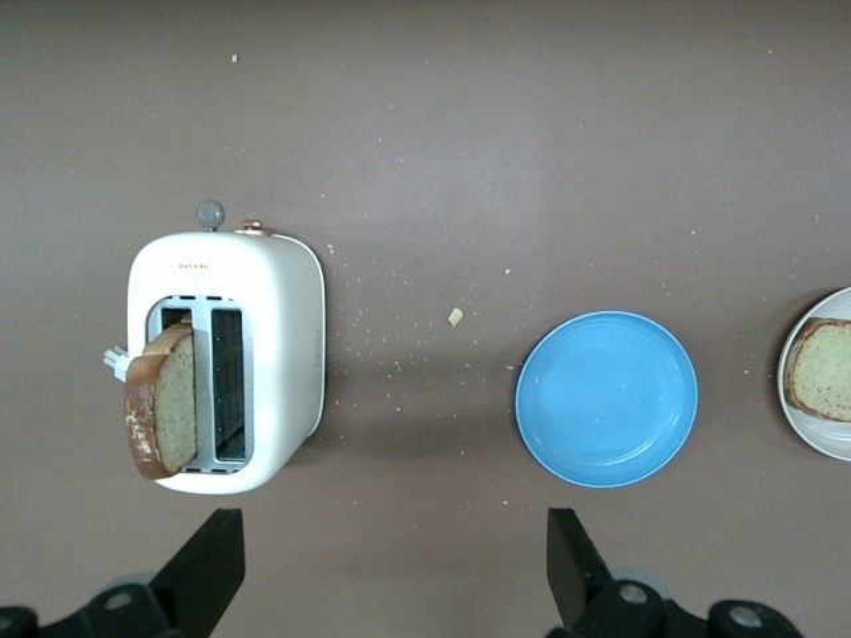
how far till the fingertips are even with the toaster seen at 249,285
Measure in mm. Answer in JSON.
Answer:
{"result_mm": 252}
How far ahead, along the approach direction, is the bread slice seen at 161,375 from the gripper fingers? Measure in mm. Answer in JSON.
Answer:
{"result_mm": 203}
how far to strafe and how far to raise or lower to aim at the toaster seen at 249,285
Measure in mm. Answer in JSON. Count right and down as positive.
Answer:
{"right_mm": -134, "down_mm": -72}
By how much, and which way, is the bread slice seen at 161,375 off to the side of the gripper? Measure in mm. Answer in JSON. Use signs: + is right.
Answer:
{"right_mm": -182}
